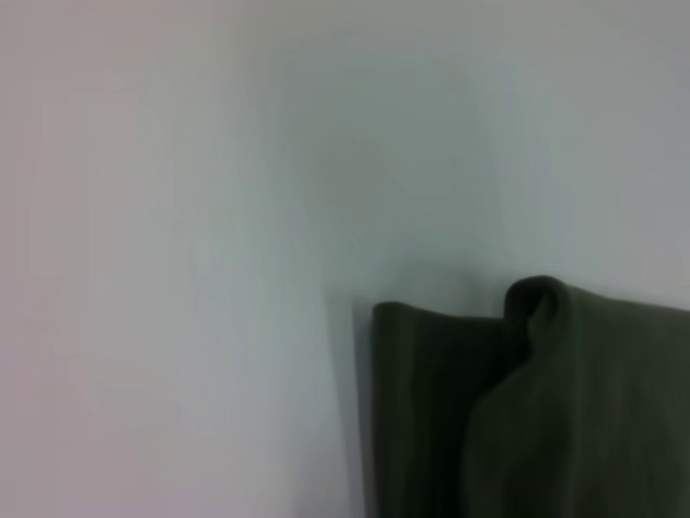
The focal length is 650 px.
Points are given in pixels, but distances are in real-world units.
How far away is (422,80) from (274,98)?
0.231 feet

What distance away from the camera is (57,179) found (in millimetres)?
179

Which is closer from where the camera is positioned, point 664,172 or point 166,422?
point 166,422

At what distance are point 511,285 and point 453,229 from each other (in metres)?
0.032

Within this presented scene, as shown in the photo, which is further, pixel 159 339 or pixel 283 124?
pixel 283 124

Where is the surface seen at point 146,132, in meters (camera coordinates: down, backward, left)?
(-0.039, -0.196, 0.057)

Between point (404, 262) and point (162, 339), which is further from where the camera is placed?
point (404, 262)

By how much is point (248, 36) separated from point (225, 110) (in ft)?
0.106

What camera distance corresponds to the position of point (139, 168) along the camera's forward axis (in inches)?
7.55

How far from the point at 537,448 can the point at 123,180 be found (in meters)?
0.151

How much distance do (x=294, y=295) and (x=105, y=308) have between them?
0.057m

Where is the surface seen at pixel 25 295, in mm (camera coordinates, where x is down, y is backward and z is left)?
(8, -166, 78)

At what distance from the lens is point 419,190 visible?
245mm

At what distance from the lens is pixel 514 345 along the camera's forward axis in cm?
22.7

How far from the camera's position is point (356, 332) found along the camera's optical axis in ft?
0.696

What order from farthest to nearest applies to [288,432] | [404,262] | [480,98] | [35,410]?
[480,98] > [404,262] > [288,432] > [35,410]

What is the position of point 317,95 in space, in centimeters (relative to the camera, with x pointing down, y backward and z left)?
(-6.0, -23.4, 0.7)

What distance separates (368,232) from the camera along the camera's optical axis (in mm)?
227

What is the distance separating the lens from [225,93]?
0.705 ft

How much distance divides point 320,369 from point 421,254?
0.201 ft

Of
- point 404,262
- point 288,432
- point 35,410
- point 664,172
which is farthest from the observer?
point 664,172

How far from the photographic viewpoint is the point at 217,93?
213 mm

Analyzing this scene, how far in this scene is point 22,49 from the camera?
0.187 metres
